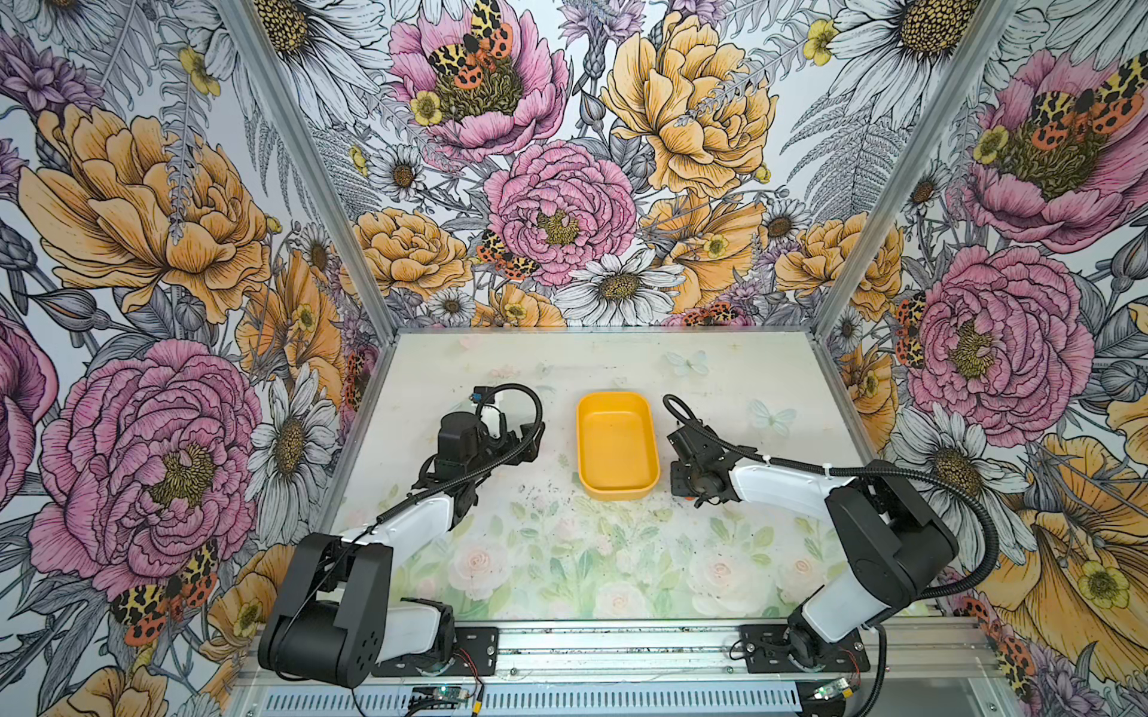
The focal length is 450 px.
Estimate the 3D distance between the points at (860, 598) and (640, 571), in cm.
38.9
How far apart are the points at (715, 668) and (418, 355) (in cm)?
96.1
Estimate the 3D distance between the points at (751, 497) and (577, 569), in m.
0.370
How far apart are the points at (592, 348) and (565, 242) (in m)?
0.287
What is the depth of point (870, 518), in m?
0.472
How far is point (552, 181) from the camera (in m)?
0.963
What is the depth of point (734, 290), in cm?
118.4
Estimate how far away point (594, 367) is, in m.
1.160
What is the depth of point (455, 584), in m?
0.826
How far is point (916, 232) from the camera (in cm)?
92.6
